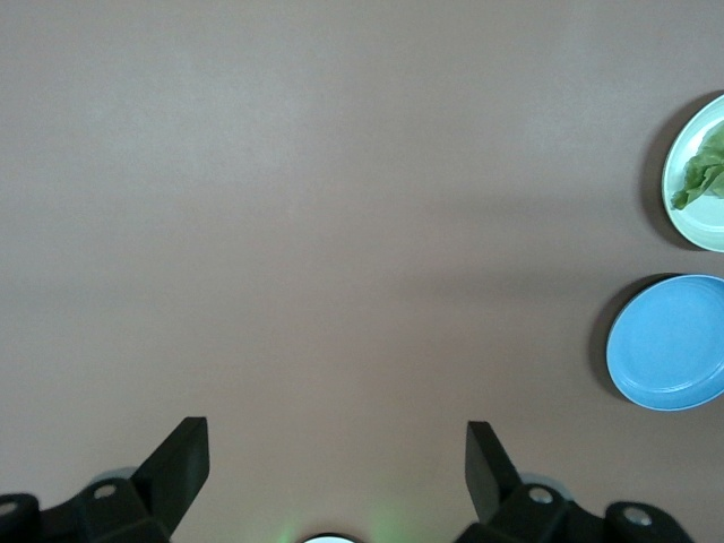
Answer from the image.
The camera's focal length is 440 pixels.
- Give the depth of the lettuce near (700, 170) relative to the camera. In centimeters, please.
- 53.6cm
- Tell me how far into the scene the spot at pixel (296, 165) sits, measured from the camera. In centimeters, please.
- 54.6cm
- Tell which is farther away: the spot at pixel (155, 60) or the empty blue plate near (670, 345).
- the empty blue plate near (670, 345)
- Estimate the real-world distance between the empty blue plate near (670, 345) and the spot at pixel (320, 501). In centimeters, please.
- 55.9cm
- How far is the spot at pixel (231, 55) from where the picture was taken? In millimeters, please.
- 514mm
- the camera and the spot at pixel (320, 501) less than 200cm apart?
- yes
